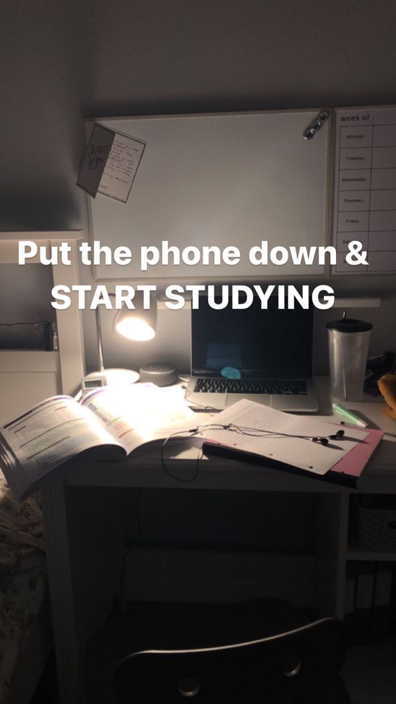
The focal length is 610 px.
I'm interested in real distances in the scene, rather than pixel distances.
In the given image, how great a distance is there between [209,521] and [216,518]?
0.09 ft

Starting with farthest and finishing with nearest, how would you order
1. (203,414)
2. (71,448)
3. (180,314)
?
(180,314) → (203,414) → (71,448)

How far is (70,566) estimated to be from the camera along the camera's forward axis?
1425 millimetres

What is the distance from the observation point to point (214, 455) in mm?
1362

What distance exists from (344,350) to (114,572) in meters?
1.00

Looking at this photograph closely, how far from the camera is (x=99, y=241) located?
1.84m

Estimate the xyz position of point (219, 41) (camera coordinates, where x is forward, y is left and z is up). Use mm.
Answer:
(1683, -58, 848)

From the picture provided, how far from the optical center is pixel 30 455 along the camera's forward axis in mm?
1329

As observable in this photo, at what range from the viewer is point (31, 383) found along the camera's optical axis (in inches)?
74.0

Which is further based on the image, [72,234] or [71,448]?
[72,234]

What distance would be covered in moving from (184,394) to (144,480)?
38 cm

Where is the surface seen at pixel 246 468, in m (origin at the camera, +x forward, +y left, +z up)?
(1.34, -0.11, -0.26)

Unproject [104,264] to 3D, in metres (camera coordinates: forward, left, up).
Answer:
(1.86, 0.28, 0.27)

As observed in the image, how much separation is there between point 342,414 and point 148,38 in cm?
115

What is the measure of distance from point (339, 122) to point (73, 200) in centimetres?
80

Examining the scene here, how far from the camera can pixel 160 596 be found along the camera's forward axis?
203 centimetres

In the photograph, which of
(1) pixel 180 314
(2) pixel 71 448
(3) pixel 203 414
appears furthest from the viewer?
(1) pixel 180 314

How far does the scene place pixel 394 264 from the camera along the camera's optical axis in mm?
1776

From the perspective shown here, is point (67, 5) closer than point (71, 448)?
No

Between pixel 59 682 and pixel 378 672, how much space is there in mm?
837

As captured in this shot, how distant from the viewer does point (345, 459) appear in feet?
4.29

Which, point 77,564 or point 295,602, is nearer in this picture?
point 77,564

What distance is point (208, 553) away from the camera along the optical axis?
1.99 meters
